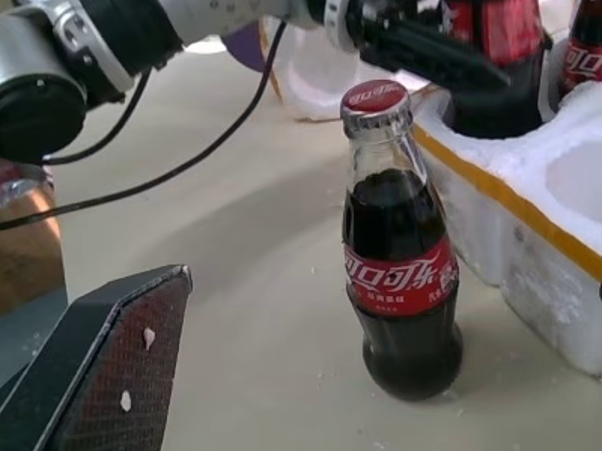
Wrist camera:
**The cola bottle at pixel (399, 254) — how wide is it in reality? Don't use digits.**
forty-seven millimetres

